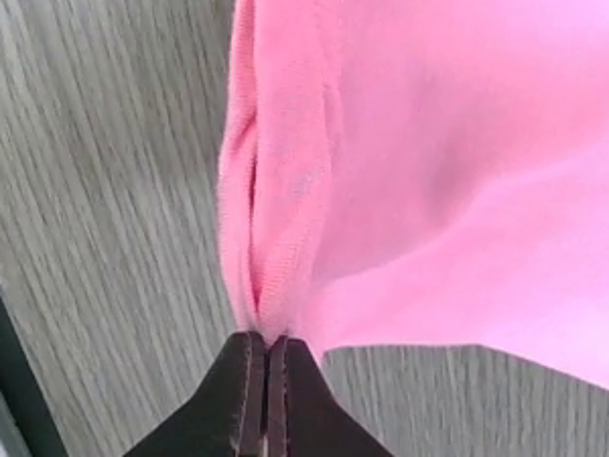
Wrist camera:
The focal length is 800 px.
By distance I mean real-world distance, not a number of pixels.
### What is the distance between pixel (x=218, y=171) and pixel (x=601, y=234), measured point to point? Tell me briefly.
Straight-line distance, pixel (x=218, y=171) to pixel (x=601, y=234): 9.7 cm.

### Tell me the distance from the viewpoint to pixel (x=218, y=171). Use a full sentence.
The camera sees pixel (x=218, y=171) at a depth of 19.1 cm.

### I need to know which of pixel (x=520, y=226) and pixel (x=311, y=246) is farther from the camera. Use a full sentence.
Comparing pixel (x=311, y=246) and pixel (x=520, y=226), the more distant object is pixel (x=520, y=226).

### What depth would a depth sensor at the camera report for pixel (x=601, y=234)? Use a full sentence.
Pixel (x=601, y=234) sits 20.1 cm from the camera.

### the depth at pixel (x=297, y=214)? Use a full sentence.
Seen from the camera, pixel (x=297, y=214) lies at a depth of 16.3 cm.

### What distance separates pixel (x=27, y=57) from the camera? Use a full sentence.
Seen from the camera, pixel (x=27, y=57) lies at a depth of 17.4 cm.

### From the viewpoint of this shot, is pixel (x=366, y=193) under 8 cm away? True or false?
False

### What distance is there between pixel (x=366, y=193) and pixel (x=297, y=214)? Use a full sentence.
A straight line from pixel (x=366, y=193) to pixel (x=297, y=214) would be 2.9 cm long.

